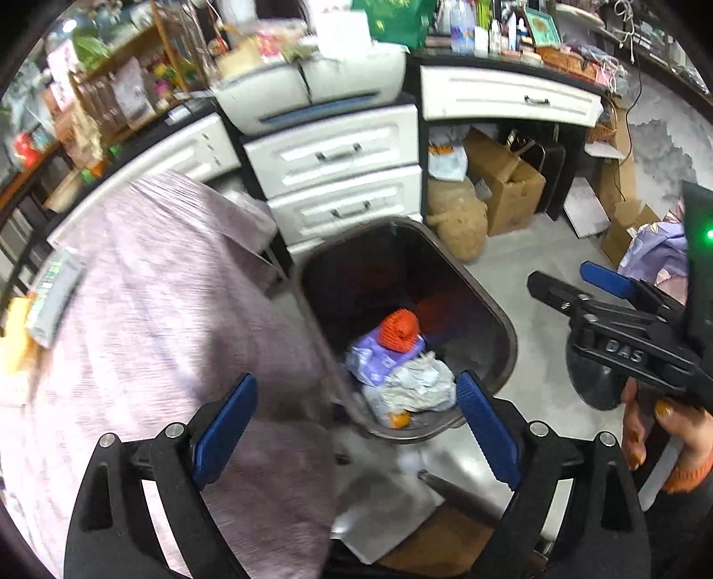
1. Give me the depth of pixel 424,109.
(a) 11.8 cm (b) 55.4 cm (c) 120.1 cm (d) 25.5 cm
b
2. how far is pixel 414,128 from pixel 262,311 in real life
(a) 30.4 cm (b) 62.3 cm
b
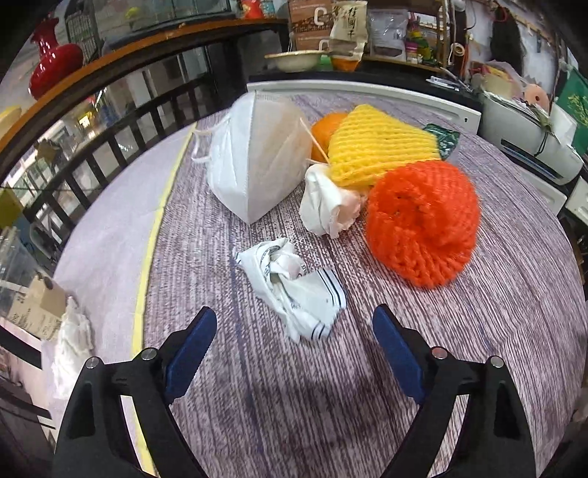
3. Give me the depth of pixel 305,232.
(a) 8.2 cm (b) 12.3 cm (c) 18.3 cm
c
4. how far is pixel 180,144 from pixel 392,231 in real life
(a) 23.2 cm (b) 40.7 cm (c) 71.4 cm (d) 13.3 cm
b
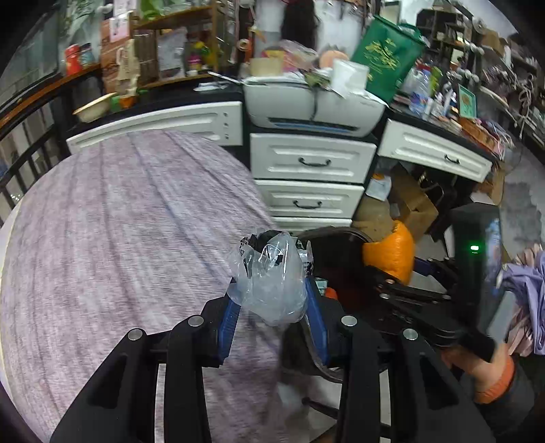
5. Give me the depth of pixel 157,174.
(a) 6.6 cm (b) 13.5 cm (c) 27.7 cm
c
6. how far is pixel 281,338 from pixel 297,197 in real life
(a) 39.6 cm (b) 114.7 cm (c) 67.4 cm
c
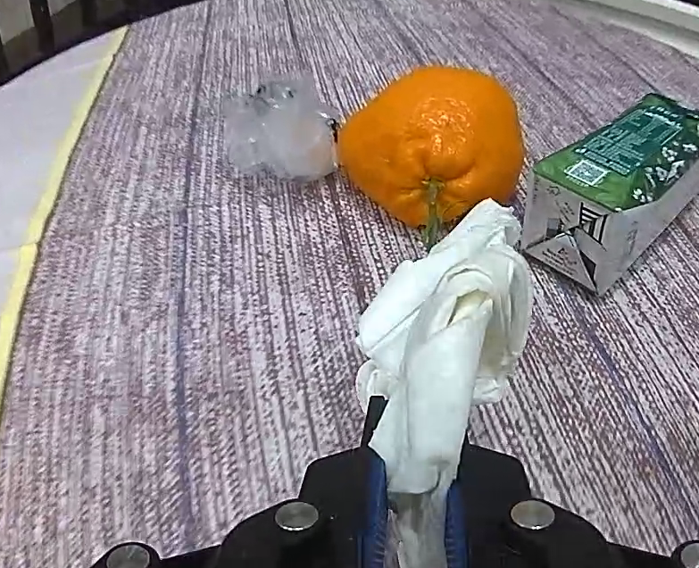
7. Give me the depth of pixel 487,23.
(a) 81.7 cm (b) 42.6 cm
b
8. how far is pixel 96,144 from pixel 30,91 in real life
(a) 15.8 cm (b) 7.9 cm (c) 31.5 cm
a
